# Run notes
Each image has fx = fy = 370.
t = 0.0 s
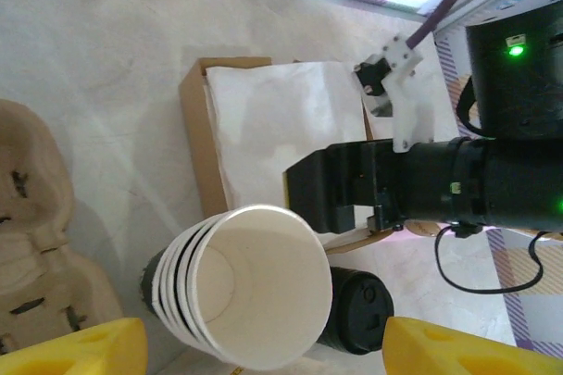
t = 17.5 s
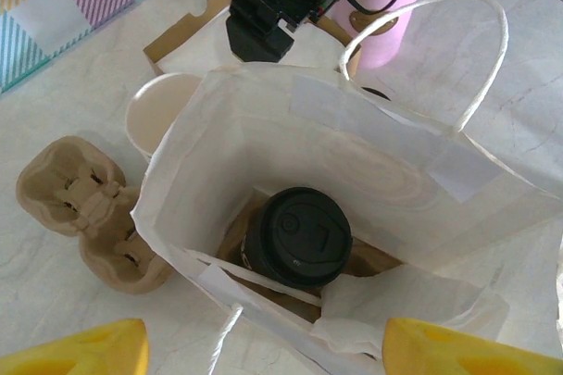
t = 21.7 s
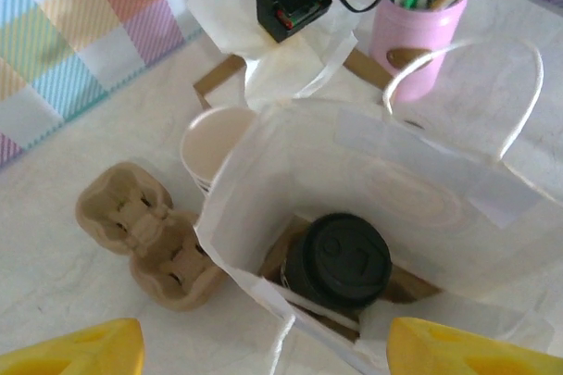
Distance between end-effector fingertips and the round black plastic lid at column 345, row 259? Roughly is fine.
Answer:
Roughly 235 mm.
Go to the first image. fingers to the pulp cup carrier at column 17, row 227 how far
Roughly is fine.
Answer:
It measures 228 mm.
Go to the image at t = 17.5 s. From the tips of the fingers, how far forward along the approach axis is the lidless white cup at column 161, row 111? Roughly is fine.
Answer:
279 mm or so.
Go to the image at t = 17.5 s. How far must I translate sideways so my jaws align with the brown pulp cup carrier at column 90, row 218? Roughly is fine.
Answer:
About 193 mm to the left, I think.
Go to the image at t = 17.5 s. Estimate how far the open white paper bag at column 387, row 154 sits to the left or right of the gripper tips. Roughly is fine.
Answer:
Looks like 85 mm to the right.
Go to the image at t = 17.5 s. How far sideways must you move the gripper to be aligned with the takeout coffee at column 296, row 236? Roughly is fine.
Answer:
29 mm to the right or so.
